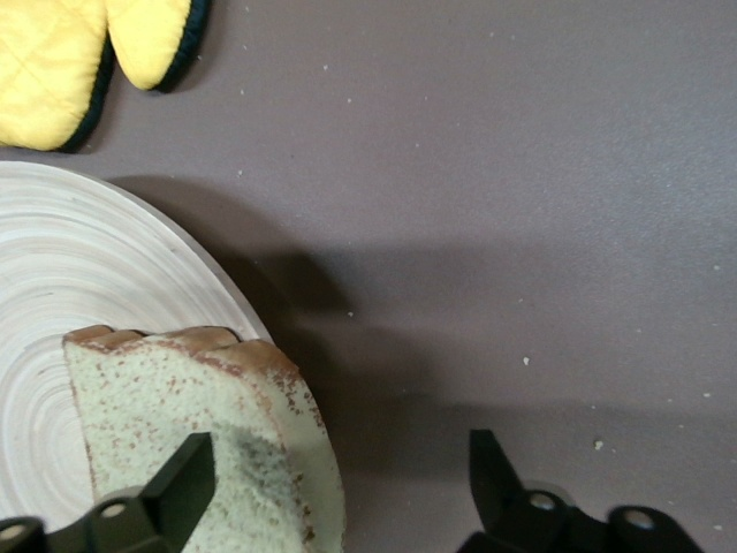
(1) how far to strafe and how far to raise or lower to aim at the bread at <146, 391>
In centimetres, please.
Solution: You point straight at the bread at <146, 391> after moving 8 centimeters to the left and 1 centimeter up.
(2) In the wrist view, how should the gripper be shifted to sit in line with the plate at <90, 256>? In centimetres, please.
Solution: For the TCP to aim directly at the plate at <90, 256>, the required in-plane correction is 13 centimeters to the left and 6 centimeters up.
(3) Would a 3 centimeters advance of the TCP along its approach vector fall short of the bread at <146, 391>? Reply YES or NO.
Solution: NO
(4) In gripper-forward terms, how far away is the plate at <90, 256> from the tips? In centimetres, please.
Solution: Only counting the approach direction, the plate at <90, 256> is forward of the fingertip plane by 6 centimeters.
